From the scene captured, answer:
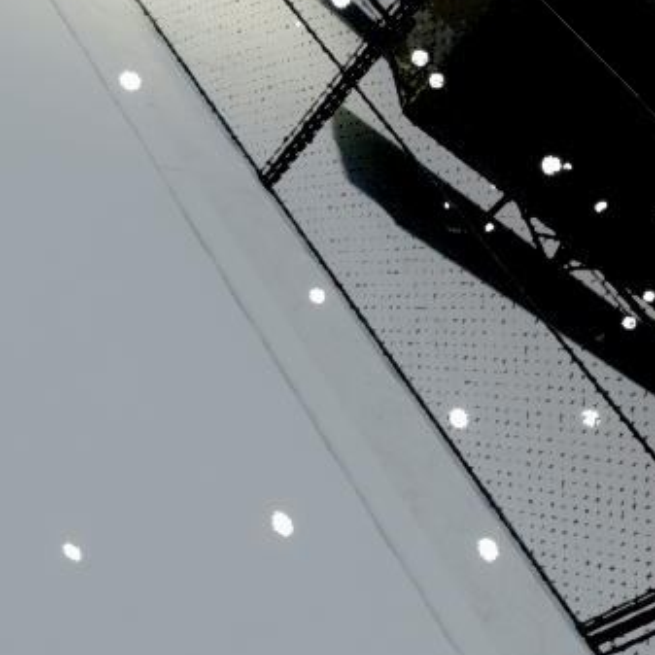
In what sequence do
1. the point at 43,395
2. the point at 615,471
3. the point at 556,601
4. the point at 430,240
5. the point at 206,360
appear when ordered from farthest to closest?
the point at 430,240, the point at 615,471, the point at 556,601, the point at 206,360, the point at 43,395

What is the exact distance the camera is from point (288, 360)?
15.1ft

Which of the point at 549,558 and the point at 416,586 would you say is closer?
the point at 416,586

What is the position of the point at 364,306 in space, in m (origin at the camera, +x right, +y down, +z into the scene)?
(0.39, -0.23, 6.15)

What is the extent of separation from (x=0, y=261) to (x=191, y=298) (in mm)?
1209

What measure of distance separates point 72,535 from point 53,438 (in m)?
0.49

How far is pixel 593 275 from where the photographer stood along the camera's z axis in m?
13.7

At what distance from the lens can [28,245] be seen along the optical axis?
382 centimetres

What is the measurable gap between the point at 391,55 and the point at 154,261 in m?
5.73

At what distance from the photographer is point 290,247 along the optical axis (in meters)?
5.96

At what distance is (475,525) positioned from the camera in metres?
5.13

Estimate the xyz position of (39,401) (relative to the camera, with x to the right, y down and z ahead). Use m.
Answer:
(-1.42, 0.35, 3.27)

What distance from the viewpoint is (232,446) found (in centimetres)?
385

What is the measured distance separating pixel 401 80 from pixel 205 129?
2754mm

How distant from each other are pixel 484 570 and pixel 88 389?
3233mm

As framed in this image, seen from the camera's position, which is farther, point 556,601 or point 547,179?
point 547,179

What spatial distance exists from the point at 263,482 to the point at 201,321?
119 cm

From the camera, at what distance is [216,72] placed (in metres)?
7.35

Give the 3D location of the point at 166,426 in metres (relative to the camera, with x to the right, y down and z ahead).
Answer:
(-0.90, 0.54, 3.65)

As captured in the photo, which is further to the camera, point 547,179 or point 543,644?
point 547,179

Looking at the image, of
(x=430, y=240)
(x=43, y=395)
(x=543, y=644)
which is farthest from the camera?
(x=430, y=240)

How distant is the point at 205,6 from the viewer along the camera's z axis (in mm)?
8449

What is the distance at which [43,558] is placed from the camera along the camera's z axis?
285 cm
